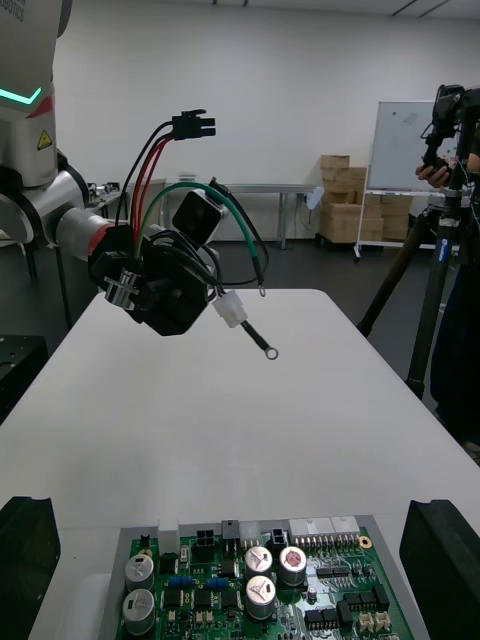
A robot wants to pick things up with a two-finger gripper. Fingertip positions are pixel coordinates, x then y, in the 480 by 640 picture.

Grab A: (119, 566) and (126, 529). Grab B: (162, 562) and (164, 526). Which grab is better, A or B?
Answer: B

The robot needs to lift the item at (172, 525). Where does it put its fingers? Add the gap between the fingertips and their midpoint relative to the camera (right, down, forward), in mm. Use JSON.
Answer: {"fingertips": [[153, 556], [184, 531]], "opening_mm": 27, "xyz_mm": [-45, 155, 272]}

